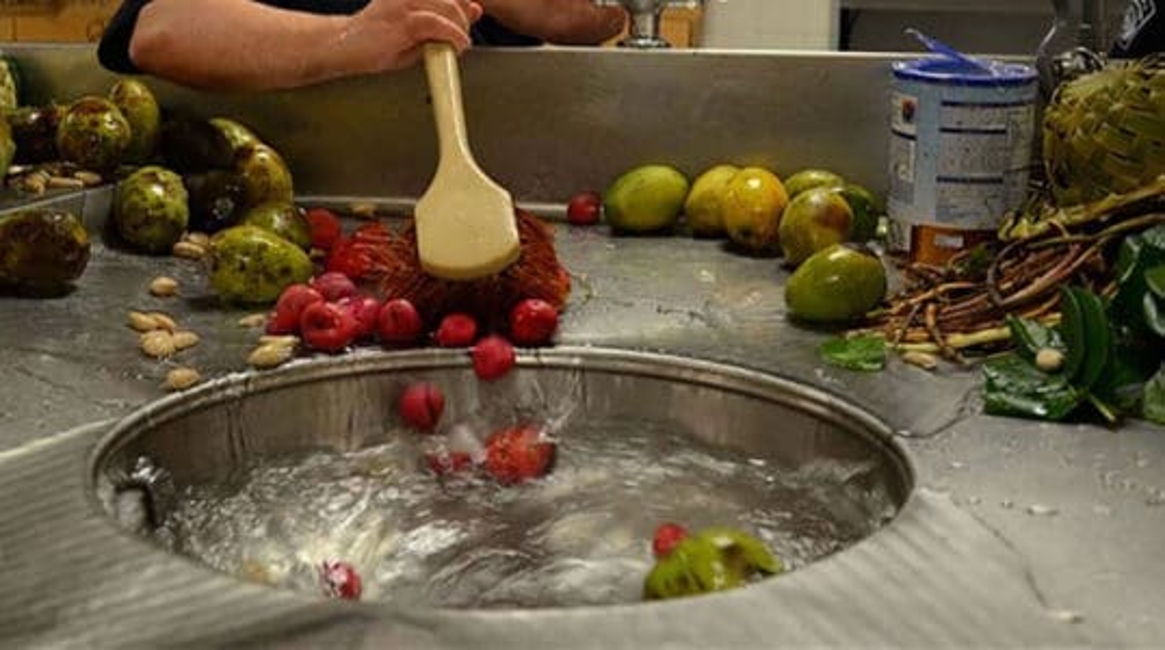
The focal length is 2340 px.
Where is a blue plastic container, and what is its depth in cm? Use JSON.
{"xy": [958, 152], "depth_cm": 196.7}
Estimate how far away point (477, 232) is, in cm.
184.9
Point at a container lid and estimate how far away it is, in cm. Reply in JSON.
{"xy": [964, 72], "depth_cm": 201.7}
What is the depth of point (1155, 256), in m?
1.706
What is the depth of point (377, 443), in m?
1.833
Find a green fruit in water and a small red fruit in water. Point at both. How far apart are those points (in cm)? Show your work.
Green fruit in water: pixel (711, 564), depth ~ 144.9 cm
Small red fruit in water: pixel (518, 456), depth ~ 179.6 cm
Offset in the image plane ~ 13.7 cm
Depth offset = 179.6 - 144.9 = 34.7 cm
Total distance = sqrt(offset in the image plane**2 + depth offset**2) = sqrt(13.7**2 + 34.7**2) = 37.3 cm
